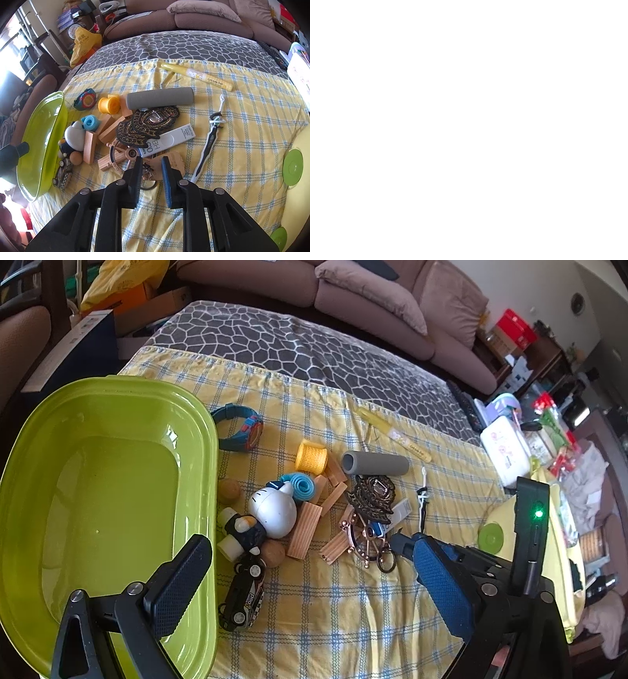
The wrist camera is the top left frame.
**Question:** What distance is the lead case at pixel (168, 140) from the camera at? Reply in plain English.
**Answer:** Maybe 0.149 meters.

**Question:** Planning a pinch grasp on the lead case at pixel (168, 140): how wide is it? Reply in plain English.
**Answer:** Maybe 0.020 meters.

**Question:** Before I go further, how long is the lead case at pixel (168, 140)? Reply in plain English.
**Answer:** I'd put the lead case at pixel (168, 140) at 0.075 meters.

